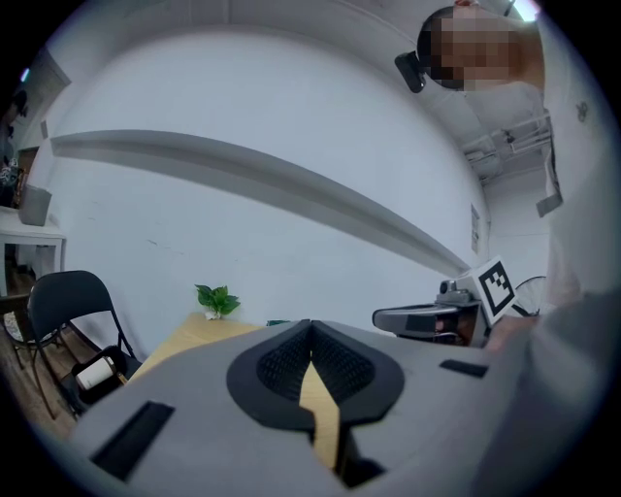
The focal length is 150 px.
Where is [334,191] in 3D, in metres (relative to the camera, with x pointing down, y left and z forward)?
(-0.291, -0.121, 0.719)

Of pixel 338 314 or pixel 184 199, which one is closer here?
pixel 184 199

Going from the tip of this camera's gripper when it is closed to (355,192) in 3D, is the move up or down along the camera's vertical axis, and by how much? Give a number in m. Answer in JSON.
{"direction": "up", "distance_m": 0.323}

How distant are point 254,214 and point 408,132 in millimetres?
1278

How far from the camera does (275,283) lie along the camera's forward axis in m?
0.712

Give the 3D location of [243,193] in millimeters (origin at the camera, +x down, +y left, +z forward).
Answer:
(-275, 340, 673)

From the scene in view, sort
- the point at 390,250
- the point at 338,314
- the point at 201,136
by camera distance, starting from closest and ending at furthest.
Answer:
the point at 201,136 < the point at 338,314 < the point at 390,250

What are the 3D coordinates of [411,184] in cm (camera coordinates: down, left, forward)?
(-41.1, -65.3, 79.4)

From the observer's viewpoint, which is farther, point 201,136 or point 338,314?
point 338,314

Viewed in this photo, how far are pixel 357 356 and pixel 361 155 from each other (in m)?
0.855

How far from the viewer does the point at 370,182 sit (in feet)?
2.242

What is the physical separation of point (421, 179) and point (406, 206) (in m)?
0.336

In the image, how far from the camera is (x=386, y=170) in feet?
2.383

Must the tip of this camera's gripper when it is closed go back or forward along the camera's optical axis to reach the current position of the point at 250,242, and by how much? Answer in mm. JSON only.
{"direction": "forward", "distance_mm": 572}

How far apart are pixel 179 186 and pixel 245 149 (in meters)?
0.414

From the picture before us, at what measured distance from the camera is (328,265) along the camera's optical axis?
794mm

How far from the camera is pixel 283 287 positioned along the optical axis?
0.724 metres

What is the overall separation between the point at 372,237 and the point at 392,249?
0.663 feet

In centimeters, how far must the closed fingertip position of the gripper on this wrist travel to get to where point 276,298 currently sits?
66.1

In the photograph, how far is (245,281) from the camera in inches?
26.42

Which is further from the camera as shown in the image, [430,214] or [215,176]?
[430,214]

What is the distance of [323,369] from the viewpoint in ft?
0.290

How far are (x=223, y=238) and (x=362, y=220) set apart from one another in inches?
30.65

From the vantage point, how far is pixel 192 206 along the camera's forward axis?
0.600 metres

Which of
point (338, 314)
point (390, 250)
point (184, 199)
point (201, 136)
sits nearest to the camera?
point (201, 136)

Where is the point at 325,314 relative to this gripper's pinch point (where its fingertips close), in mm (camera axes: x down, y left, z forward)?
(326, -76, 678)

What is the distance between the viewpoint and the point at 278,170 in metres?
0.649
